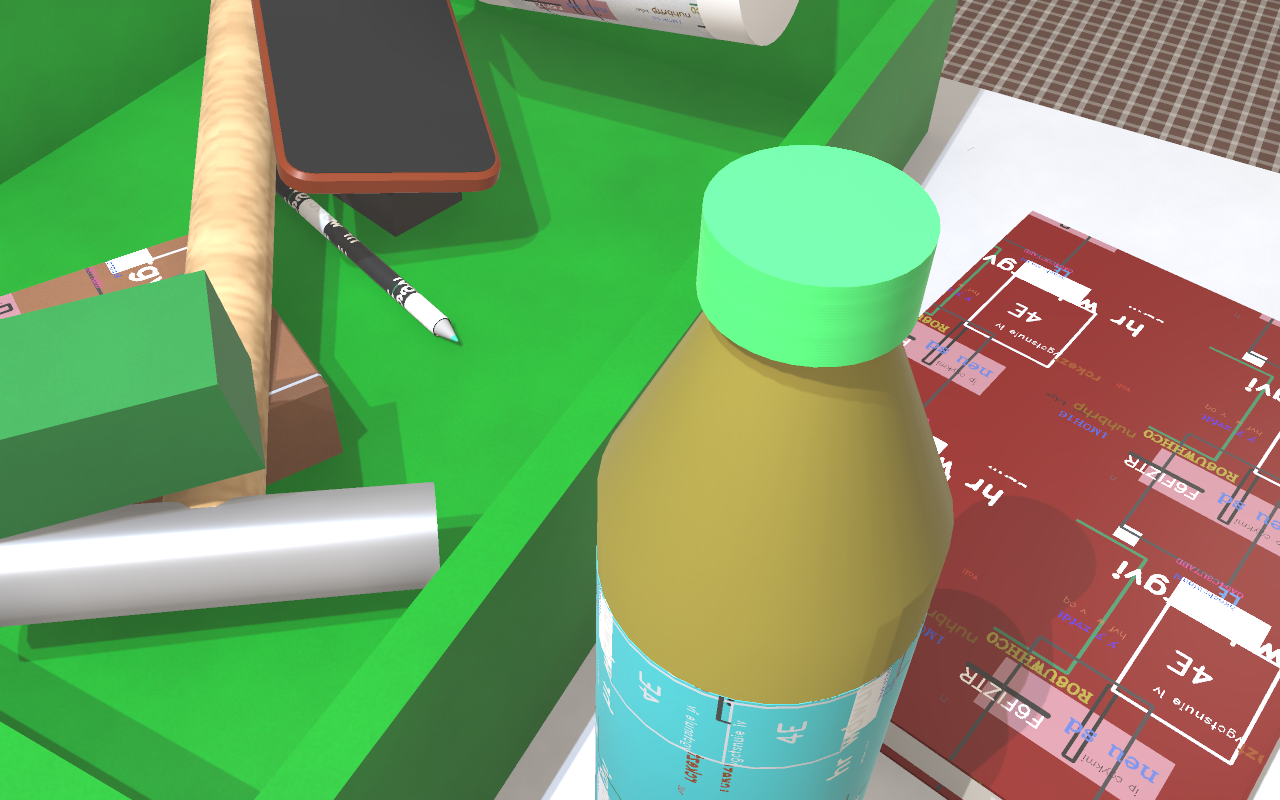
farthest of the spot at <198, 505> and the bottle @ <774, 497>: the spot at <198, 505>
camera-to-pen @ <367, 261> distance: 406 mm
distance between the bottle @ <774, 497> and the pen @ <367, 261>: 275 mm
